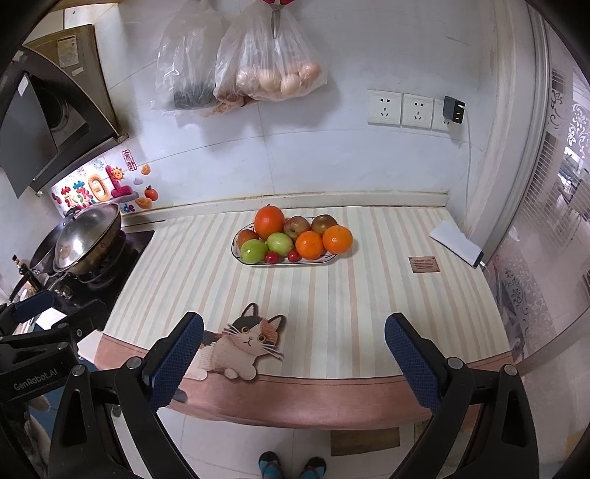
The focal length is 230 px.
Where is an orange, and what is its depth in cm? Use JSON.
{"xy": [336, 238], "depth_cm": 47.5}
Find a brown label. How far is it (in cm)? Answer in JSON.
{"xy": [420, 263], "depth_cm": 48.4}
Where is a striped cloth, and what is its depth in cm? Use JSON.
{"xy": [336, 306], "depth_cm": 44.2}
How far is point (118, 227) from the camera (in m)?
0.560
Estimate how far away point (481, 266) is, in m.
0.446
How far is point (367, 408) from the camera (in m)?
0.293
